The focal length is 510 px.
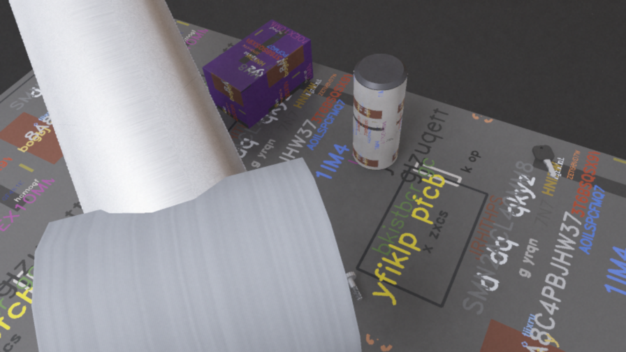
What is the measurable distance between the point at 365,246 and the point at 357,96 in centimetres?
15.6

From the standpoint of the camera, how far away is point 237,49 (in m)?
0.64

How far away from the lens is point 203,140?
9.40 inches

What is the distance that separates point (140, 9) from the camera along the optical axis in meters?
0.26

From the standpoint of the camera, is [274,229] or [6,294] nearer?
[274,229]

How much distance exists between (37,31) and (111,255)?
0.442 ft

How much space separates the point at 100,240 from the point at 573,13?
2038 millimetres

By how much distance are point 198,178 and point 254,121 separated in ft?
1.40

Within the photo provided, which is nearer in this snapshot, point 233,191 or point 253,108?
point 233,191

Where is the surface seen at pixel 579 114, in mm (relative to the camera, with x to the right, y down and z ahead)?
(812, -186, 1548)

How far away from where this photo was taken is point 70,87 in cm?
24.2

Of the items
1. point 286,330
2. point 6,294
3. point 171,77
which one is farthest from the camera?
point 6,294

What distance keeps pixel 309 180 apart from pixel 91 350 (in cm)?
10.5

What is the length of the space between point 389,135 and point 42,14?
365 mm

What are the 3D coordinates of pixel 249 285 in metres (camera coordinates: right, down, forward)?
(-0.024, 0.042, 0.195)

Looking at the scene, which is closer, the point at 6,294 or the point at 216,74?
the point at 6,294

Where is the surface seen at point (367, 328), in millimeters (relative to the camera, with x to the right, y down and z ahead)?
(52, 144, 481)

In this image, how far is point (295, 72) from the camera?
0.66 metres

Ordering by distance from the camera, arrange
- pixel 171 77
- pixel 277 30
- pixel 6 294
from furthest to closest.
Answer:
pixel 277 30 > pixel 6 294 > pixel 171 77

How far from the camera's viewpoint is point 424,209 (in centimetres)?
55.9

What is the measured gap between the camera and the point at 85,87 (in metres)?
0.24

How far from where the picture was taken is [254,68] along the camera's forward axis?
2.023 feet

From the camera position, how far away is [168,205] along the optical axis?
217 mm
